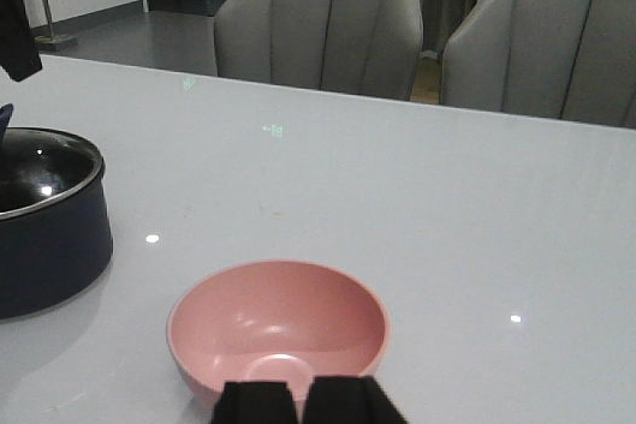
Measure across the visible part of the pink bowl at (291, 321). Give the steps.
Actual size ≈ 13.3 cm
Edge pixels: (167, 331), (386, 336)
Size in the image = sqrt((386 - 167)^2 + (336 - 331)^2) = 219 px
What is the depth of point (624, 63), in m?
1.108
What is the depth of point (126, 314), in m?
0.460
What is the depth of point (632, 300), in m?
0.481
